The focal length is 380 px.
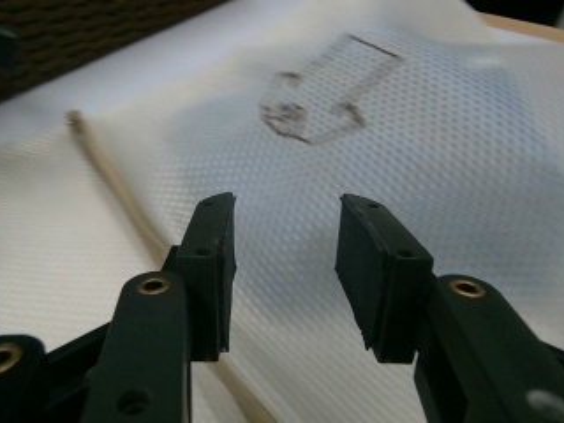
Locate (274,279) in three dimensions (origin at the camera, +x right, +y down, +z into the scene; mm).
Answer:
(-4, 30, 172)

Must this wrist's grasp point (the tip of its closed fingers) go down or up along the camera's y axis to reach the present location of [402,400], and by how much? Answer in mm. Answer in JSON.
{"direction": "down", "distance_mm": 64}

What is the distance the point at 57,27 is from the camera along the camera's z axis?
308 millimetres

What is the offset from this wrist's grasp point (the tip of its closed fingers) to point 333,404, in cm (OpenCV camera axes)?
(1.9, 6.6, 3.3)

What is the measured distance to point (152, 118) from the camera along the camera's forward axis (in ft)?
0.90

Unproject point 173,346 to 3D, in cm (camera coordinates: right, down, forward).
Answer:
(-1.6, 2.0, 5.6)

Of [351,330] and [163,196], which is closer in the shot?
[351,330]

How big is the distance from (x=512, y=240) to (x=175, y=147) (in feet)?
0.64

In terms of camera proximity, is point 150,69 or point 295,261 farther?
point 150,69

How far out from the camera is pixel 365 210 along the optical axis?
0.293 ft

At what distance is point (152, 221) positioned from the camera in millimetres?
199

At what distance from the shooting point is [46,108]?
29.7cm

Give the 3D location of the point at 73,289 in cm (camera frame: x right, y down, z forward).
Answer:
(-10.3, 3.9, 18.1)

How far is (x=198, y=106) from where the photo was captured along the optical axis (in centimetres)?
28.3

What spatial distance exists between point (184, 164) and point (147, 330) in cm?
17.6

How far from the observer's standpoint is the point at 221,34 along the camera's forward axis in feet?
1.26

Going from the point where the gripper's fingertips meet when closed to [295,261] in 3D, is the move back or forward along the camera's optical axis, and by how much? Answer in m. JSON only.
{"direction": "forward", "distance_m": 0.063}

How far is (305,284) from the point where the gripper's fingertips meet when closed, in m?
0.06

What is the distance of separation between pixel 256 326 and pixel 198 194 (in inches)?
3.17

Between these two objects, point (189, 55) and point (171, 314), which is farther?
point (189, 55)

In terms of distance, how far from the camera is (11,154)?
25.5 centimetres

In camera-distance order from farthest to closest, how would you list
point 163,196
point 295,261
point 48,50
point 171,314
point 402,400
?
point 48,50 > point 163,196 > point 295,261 > point 402,400 > point 171,314

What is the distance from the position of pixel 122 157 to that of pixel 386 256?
0.21m

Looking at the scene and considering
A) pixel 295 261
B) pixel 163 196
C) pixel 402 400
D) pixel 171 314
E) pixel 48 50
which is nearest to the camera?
pixel 171 314

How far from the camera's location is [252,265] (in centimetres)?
17.7

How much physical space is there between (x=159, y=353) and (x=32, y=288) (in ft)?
0.55

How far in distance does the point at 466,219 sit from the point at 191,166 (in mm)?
149
